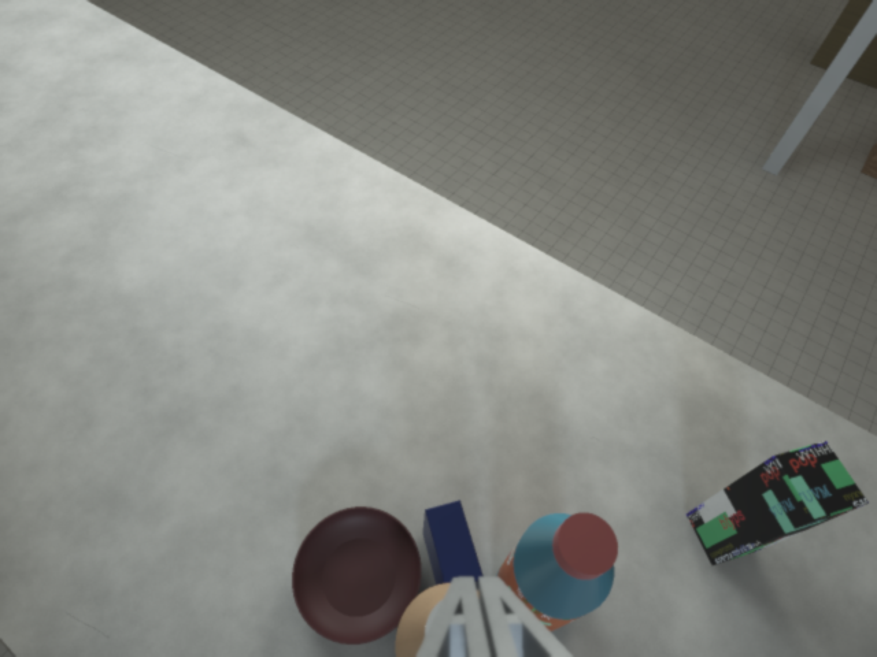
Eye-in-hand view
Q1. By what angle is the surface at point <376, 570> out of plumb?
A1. Roughly 90°.

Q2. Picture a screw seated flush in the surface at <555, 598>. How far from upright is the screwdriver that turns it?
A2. Roughly 65°.

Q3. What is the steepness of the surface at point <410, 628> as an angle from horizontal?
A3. Roughly 67°.

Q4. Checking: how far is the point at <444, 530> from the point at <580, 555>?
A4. Roughly 0.114m.

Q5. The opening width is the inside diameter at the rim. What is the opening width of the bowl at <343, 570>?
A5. Roughly 0.086m.

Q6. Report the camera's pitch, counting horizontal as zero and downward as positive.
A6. Roughly 57°.

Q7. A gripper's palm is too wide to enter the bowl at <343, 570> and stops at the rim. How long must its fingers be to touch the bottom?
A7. Roughly 0.019m.

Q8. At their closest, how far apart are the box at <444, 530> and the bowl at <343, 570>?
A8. Roughly 0.008m.

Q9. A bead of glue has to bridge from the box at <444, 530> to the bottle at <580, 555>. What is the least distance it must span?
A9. Roughly 0.014m.

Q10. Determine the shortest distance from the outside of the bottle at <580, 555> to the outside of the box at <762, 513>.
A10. Roughly 0.111m.

